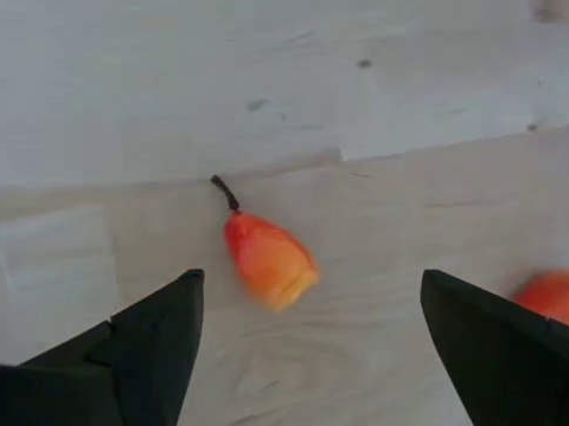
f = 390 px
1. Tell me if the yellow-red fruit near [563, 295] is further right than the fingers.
yes
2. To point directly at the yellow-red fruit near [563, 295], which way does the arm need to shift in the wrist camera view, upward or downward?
down
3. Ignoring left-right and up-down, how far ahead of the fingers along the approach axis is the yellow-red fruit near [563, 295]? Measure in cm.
about 4.0cm
